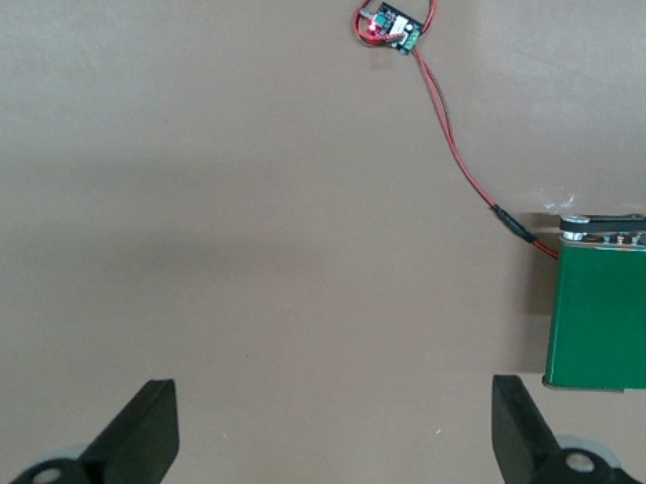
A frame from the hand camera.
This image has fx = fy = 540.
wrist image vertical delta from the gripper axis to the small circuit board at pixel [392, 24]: Up by 194 millimetres.
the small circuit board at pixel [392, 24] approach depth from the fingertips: 396 millimetres.
